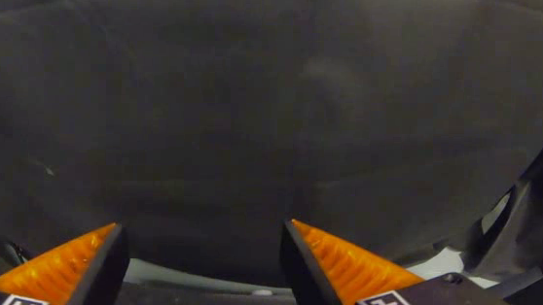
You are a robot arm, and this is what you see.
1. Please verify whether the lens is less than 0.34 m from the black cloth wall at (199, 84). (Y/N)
N
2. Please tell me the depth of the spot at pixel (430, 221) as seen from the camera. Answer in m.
0.838
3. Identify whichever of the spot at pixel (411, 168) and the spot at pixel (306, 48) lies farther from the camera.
spot at pixel (411, 168)
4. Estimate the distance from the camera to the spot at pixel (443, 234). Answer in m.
0.944
